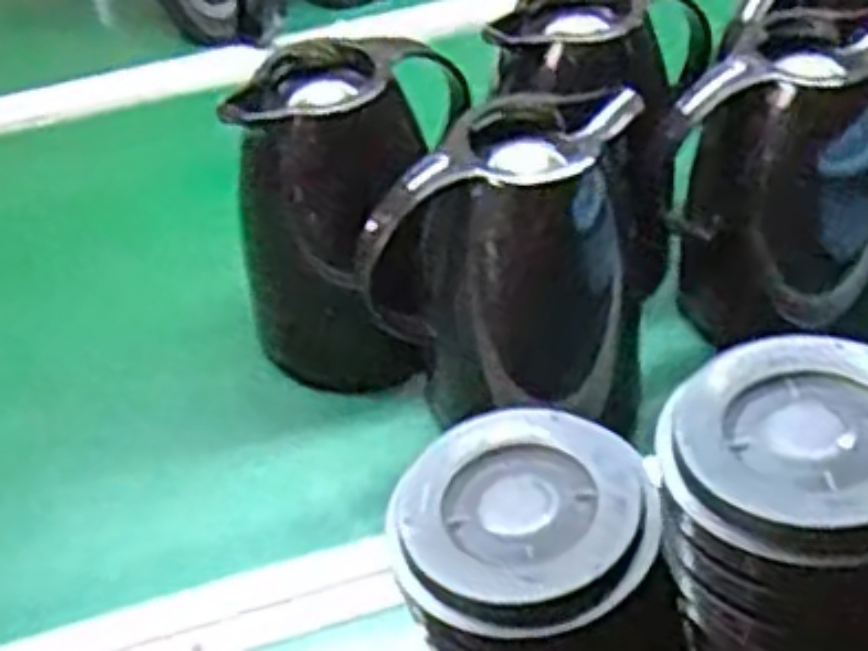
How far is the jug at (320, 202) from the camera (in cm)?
75.5
